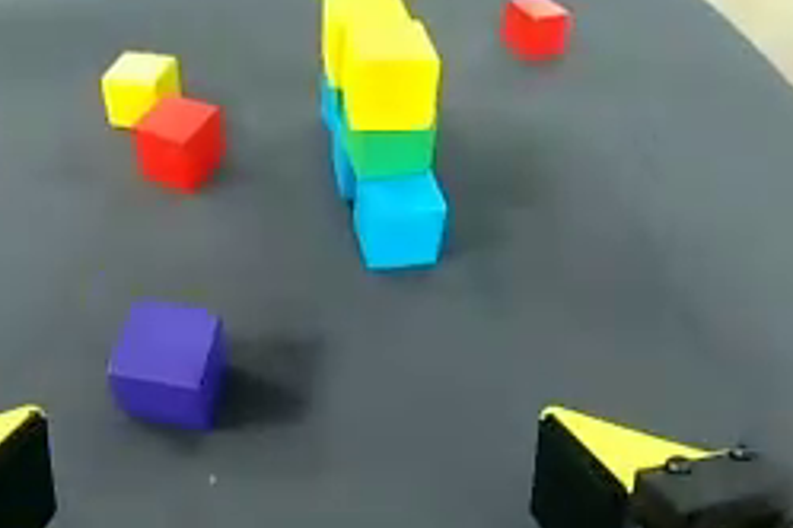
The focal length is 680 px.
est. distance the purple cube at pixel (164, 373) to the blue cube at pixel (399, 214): 4.2 inches
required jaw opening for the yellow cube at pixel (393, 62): 1.3 inches
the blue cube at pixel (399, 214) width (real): 1.4 inches
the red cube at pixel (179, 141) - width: 1.5 inches
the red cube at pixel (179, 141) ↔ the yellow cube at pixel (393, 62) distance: 4.2 inches
